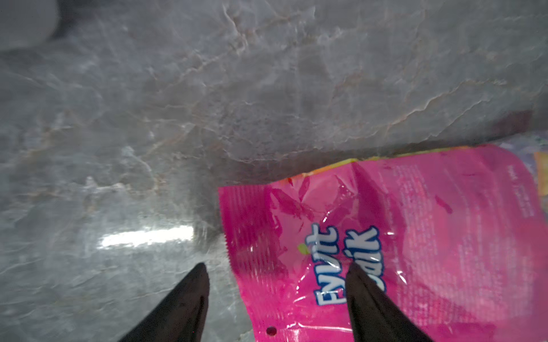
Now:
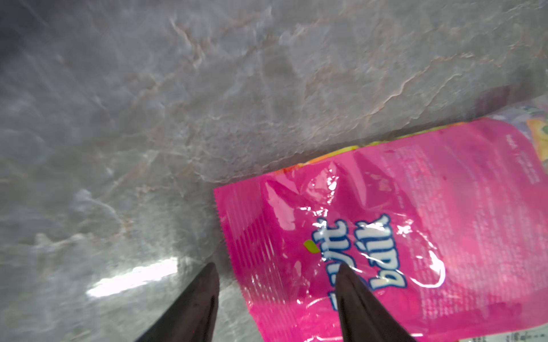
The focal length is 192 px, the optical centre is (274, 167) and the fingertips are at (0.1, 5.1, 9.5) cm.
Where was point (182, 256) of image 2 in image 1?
[201, 220]
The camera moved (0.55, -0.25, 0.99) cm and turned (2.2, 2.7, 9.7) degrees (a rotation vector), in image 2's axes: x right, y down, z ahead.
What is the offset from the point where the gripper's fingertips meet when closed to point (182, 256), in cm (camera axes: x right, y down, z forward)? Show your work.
Match in image 1: (201, 220)
Lens distortion: small
Corrected for the turn = (201, 220) rotated by (-2.2, -2.7, -9.7) degrees = (200, 242)
Parallax in x = 200 − 182 = 18 px
Pixels from centre = 200 − 274 = -74 px
Depth = (focal length × move right − pixels from centre × move ahead) ÷ parallax = (192 × 0.55 − (-74) × 0.99) ÷ 18 = (105.6 − (-73.26)) ÷ 18 = 178.86 ÷ 18 = 9.9 cm
Right of the camera ≈ -4.8 cm
Down from the camera ≈ 4.3 cm
From the fingertips = (right, down, depth) − fingertips = (-4.8, 4.3, 9.9) − (0.1, 5.1, 9.5) = (-4.9, -0.8, 0.4) cm
Between the fingers? maybe
